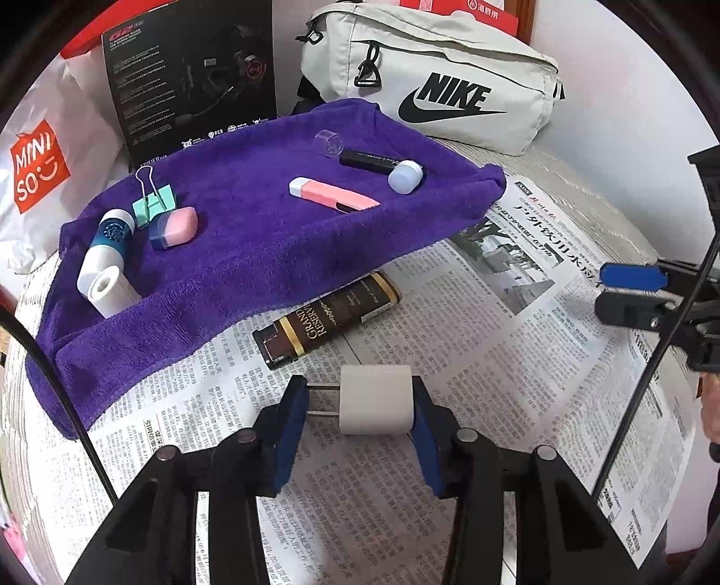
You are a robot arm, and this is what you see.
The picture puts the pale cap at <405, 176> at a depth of 20 cm.
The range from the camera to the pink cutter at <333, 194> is 19 cm.
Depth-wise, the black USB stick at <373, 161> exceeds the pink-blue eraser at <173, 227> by 6 cm.
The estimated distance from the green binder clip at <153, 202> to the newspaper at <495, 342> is 29 cm.
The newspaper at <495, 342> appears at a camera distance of 14 cm.
